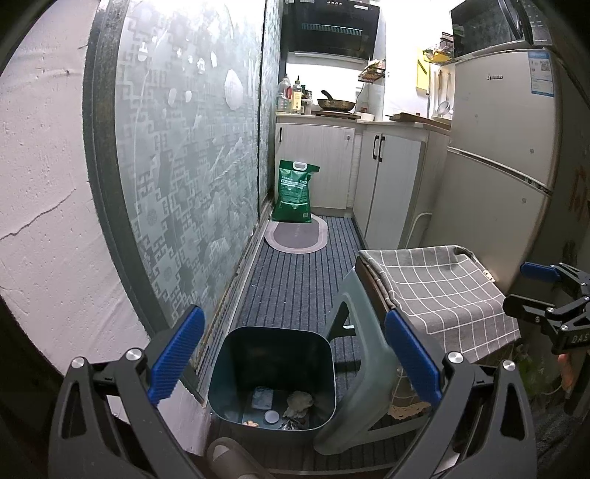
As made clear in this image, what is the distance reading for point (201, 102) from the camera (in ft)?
1.348

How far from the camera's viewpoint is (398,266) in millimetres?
381

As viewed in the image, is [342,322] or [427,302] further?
[342,322]

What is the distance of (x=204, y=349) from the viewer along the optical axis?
1.818ft

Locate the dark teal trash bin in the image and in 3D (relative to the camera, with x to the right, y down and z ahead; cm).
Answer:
(273, 372), at (-5.3, 34.4, 53.6)

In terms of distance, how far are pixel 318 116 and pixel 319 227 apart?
764mm

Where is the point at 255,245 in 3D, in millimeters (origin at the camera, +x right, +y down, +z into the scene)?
(-190, 8, 1134)

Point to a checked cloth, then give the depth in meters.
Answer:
[438,290], 0.333 meters

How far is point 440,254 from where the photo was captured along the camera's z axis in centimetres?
39.5

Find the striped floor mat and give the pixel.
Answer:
[295, 279]

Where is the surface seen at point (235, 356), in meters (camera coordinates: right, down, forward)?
(-0.134, 0.258, 0.466)

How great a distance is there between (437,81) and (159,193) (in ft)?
5.737

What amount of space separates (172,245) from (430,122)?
845mm

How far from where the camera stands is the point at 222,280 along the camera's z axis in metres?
0.721

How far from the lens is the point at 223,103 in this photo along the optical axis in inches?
20.97

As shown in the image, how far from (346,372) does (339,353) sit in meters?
0.080

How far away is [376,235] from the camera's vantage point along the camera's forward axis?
1066 mm

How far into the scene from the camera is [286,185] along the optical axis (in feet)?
4.860

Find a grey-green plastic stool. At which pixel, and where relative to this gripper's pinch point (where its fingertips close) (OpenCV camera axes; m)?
(375, 365), offset (0.116, 0.136, 0.141)

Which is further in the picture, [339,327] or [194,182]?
[339,327]

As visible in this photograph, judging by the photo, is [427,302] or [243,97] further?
[243,97]
